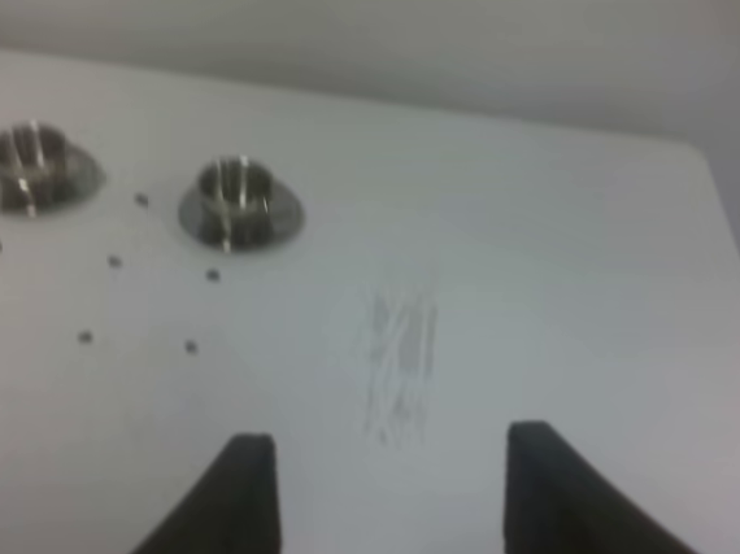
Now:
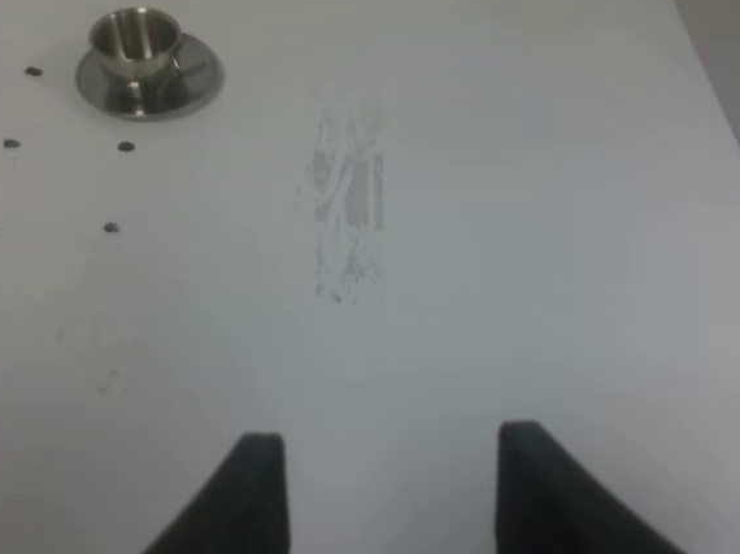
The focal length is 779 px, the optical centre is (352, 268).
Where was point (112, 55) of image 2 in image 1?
[212, 195]
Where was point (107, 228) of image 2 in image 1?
[187, 346]
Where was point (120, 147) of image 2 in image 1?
[208, 275]
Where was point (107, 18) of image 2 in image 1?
[213, 164]
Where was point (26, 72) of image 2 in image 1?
[135, 199]
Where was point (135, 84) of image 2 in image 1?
[228, 220]
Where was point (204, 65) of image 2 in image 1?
[290, 211]
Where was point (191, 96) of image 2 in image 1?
[275, 235]
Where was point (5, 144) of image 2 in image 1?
[110, 262]
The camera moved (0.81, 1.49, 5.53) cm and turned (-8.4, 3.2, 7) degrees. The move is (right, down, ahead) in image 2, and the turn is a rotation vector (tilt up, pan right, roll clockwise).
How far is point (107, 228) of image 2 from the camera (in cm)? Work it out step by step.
In image 1: (187, 346)
Lens distortion: small
With the camera's turn undone = (187, 346) rotated by (8.4, -3.2, -7) degrees = (146, 254)
Shift in x = 146 − 107 = 39 px
Pixels from centre = 146 − 352 = -206 px
Depth = (focal length × move right − pixels from centre × move ahead) ÷ shift = (779 × 0.81 − (-206) × 5.53) ÷ 39 = (630.99 − (-1139.18)) ÷ 39 = 1770.17 ÷ 39 = 45.4 cm
